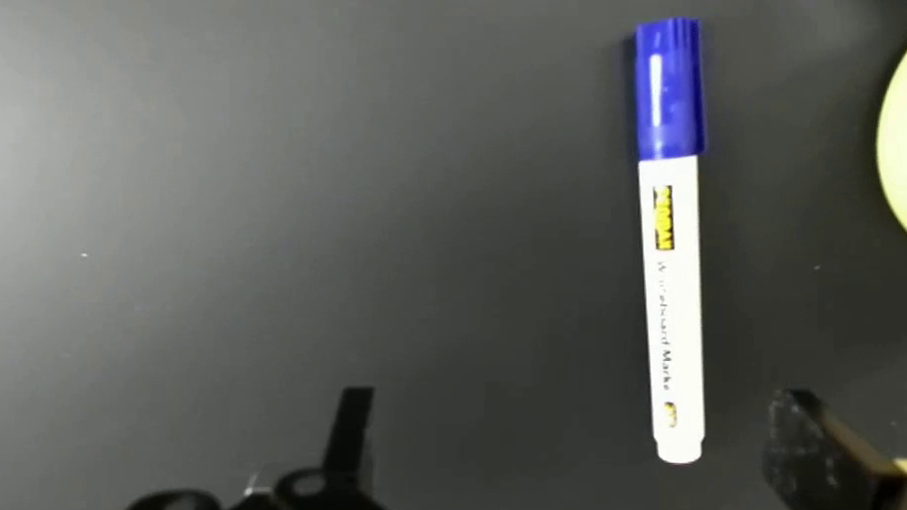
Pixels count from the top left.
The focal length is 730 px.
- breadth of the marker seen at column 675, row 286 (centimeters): 1.6
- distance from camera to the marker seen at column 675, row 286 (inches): 8.4
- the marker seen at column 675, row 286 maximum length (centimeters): 13.0
